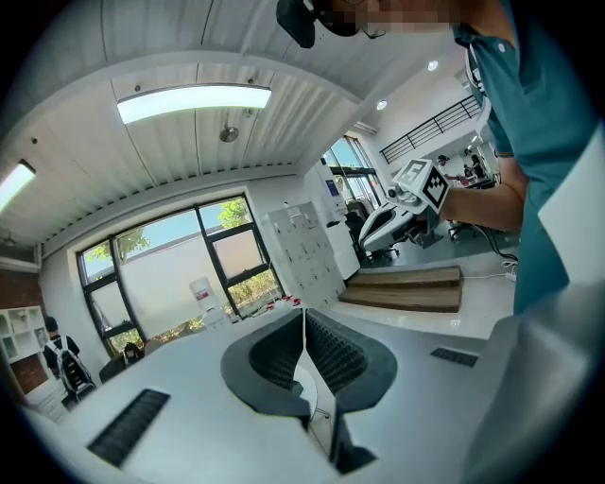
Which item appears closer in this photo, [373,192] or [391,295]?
[391,295]

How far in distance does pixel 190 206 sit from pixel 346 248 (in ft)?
11.407

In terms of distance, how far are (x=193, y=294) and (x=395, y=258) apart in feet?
12.741

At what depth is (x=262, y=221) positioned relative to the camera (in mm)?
2786

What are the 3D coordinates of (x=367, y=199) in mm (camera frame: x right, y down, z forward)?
(2228, -1308, 4588)

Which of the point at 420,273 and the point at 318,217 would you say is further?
the point at 318,217

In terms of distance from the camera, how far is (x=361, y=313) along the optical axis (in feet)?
6.956

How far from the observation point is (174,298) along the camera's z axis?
201.7 centimetres

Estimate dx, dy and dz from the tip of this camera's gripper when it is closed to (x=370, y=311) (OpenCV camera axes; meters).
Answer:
(1.105, 1.167, 1.964)

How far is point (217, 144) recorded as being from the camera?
1824mm

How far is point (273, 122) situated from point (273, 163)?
3.998ft

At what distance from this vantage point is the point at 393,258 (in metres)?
2.860

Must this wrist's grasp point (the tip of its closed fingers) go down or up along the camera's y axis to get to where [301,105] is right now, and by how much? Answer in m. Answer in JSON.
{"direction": "up", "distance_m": 2.115}

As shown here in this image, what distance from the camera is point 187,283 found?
2.213 m

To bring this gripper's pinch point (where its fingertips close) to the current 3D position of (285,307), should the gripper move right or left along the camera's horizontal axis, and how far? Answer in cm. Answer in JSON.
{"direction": "left", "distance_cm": 32.0}

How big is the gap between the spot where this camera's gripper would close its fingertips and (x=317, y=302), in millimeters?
2715

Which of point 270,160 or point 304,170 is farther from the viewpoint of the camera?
point 304,170

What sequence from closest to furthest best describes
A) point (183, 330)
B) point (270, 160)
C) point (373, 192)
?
point (183, 330) → point (270, 160) → point (373, 192)

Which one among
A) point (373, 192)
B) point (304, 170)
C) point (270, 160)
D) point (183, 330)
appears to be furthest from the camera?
point (373, 192)

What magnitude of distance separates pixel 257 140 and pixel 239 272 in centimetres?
258.5

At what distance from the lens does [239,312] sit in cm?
252.8

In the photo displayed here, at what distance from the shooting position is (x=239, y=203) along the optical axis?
10.009 ft

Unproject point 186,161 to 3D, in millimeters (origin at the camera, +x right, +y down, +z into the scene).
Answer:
(-1883, -1248, 1774)

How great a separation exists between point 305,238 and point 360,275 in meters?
1.526

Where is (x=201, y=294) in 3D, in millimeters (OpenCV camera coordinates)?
(-1516, 856, 1804)

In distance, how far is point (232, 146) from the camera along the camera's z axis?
202.4 centimetres

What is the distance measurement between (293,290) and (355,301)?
1.180 meters
